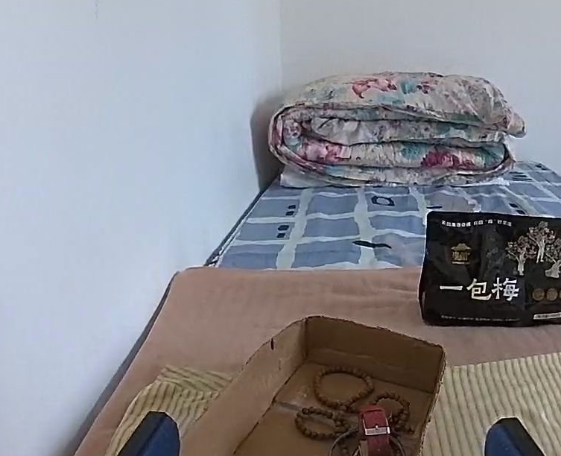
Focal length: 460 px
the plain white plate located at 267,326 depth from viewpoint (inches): plain white plate not visible
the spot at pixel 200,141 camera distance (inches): 35.4
